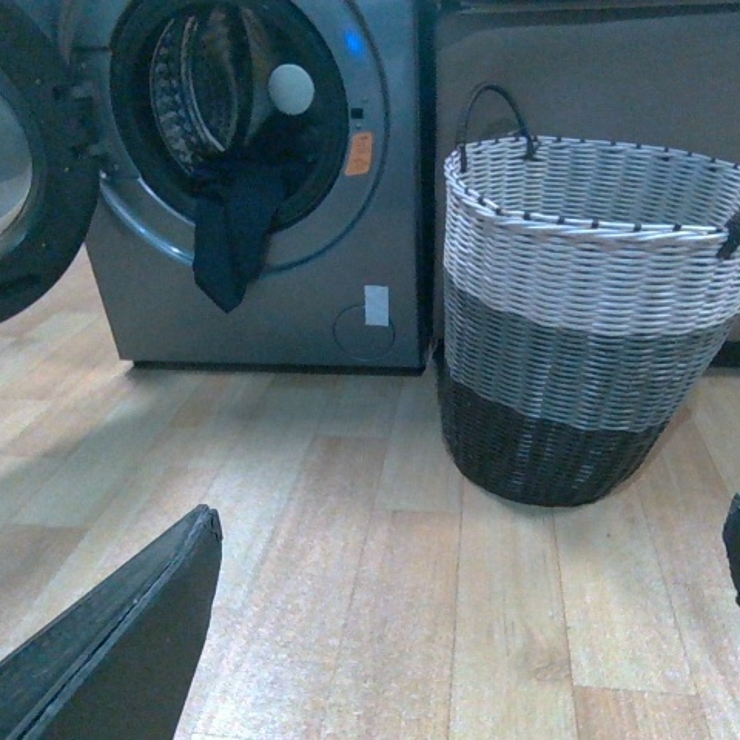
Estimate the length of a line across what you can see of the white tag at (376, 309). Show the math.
Actual size ~ 7.5 cm
Edge pixels: (376, 285), (376, 326)
Apparent size = 326 - 285 = 41 px
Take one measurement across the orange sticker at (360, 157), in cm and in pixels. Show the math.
Actual size ~ 6.3 cm
Edge pixels: (357, 175), (365, 132)
Apparent size = sqrt((365 - 357)**2 + (175 - 132)**2) = 44 px
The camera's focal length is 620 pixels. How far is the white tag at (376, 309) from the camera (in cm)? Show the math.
Depth = focal length * actual size / apparent size = 620 * 7.5 / 41 = 113.4 cm
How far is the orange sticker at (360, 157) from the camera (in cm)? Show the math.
Depth = focal length * actual size / apparent size = 620 * 6.3 / 44 = 88.8 cm
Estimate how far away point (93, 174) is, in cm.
96.3
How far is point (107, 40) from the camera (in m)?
0.873
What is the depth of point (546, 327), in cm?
72.2
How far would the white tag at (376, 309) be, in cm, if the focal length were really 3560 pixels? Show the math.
Depth = focal length * actual size / apparent size = 3560 * 7.5 / 41 = 651.2 cm
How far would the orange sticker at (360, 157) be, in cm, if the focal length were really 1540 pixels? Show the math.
Depth = focal length * actual size / apparent size = 1540 * 6.3 / 44 = 220.5 cm
